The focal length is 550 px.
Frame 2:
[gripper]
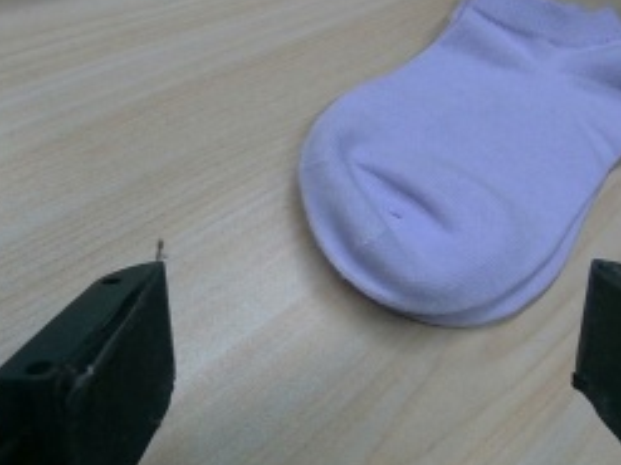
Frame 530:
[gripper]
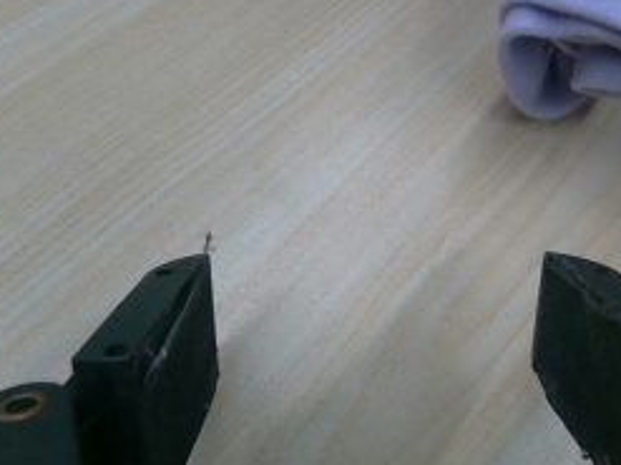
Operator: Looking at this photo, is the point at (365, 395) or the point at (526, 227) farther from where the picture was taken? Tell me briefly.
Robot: It's the point at (526, 227).
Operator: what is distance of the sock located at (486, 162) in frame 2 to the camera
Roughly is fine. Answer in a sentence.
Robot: The camera is 189 mm from the sock located at (486, 162) in frame 2.
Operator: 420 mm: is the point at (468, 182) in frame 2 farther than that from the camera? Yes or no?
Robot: No
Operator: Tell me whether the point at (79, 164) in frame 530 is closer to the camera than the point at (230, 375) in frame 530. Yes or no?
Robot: No
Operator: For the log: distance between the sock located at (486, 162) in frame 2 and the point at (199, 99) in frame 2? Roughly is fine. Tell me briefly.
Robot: That's roughly 99 mm.
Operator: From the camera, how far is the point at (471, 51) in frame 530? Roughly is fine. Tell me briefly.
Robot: Close to 163 mm.
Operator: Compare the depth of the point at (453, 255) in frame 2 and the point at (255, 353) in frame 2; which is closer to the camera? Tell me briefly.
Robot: The point at (255, 353) in frame 2, I think.
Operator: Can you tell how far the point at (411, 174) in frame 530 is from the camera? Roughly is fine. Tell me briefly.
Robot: 141 mm, roughly.
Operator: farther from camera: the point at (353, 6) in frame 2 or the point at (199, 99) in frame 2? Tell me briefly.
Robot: The point at (353, 6) in frame 2 is further away.
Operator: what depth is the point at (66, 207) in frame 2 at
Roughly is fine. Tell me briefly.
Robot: The depth is 143 mm.
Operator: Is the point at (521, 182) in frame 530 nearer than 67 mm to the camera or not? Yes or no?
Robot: No
